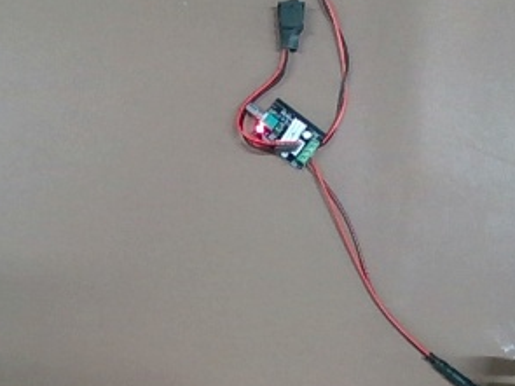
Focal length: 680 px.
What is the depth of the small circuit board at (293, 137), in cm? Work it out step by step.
Actual size ≈ 4.9 cm
Edges: (265, 114), (314, 154)
Apparent size = sqrt((314 - 265)^2 + (154 - 114)^2) = 63 px
Depth = focal length * actual size / apparent size = 680 * 4.9 / 63 = 52.9 cm
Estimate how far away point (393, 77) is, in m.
0.540
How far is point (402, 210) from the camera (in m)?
0.554
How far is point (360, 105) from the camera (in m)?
0.543
